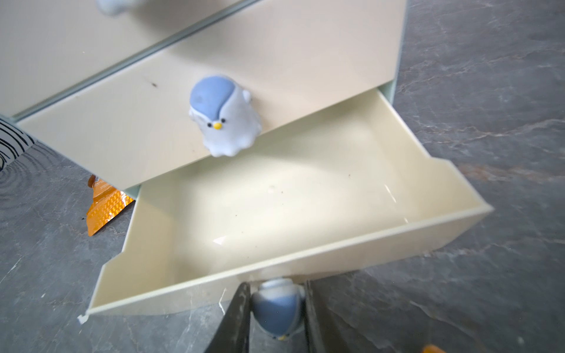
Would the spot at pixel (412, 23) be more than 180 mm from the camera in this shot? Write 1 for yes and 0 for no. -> 1
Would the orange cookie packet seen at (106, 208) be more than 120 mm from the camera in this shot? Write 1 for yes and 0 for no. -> 1
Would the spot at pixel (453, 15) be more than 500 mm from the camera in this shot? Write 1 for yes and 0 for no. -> 0
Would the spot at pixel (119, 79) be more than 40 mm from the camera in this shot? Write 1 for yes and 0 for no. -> 1
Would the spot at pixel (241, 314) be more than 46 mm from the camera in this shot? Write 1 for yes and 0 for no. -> 1
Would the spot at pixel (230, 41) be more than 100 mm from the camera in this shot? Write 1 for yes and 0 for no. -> 0
